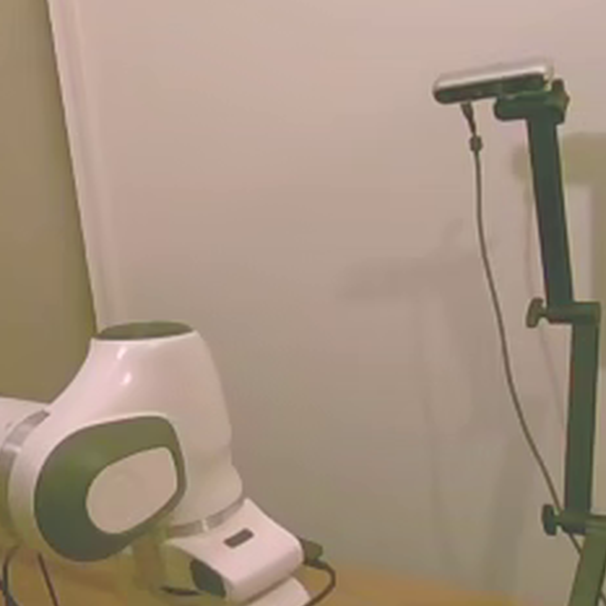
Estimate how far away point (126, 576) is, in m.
0.80
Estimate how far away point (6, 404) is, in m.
0.68
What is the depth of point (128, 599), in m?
0.81
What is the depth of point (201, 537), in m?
0.68
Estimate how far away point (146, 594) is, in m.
0.78
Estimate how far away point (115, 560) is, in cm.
80.1
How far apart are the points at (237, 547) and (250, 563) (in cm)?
1.7
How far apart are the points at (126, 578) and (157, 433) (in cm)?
20.7
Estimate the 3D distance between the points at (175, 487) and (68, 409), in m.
0.08
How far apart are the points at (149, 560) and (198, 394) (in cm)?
12.4
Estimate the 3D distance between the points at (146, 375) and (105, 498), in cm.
8.6
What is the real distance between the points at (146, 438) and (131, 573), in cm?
20.3
